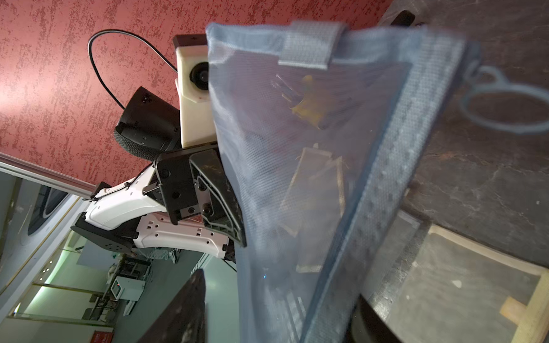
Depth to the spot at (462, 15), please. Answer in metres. 0.404 m
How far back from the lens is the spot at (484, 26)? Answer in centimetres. 36.4 cm
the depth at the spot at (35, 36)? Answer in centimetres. 46.3 cm
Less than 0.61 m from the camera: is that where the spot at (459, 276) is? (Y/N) Y
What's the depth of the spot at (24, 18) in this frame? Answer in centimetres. 44.3 cm
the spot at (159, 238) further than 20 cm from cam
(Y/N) Y
